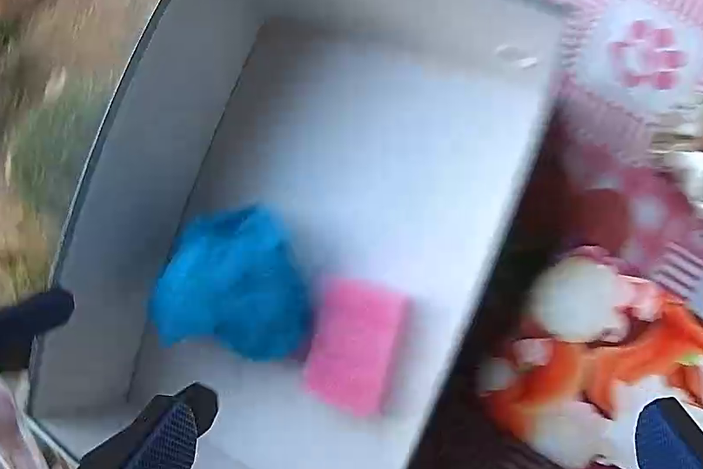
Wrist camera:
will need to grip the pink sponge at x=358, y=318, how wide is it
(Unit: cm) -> About 4.5 cm.
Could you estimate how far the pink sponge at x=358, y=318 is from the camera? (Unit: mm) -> The pink sponge at x=358, y=318 sits about 284 mm away.
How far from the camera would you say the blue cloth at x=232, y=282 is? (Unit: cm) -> Close to 26.5 cm.
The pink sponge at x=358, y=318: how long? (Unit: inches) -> Maybe 2.7 in.
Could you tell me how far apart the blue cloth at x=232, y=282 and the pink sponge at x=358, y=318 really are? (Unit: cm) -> My estimate is 6.9 cm.
